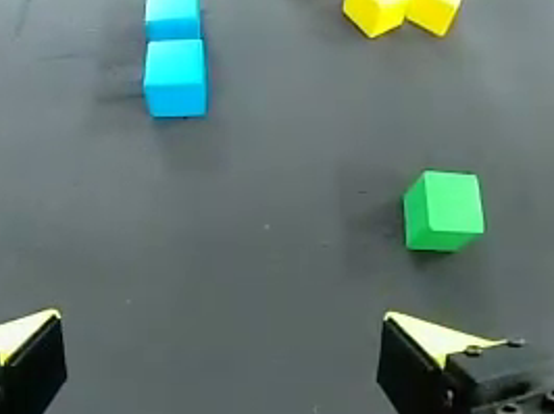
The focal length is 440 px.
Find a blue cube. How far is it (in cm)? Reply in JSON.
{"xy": [173, 61], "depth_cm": 22.4}
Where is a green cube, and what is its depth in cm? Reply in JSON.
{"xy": [442, 202], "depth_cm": 18.5}
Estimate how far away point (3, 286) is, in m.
0.200
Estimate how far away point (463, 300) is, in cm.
19.1
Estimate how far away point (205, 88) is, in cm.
22.4
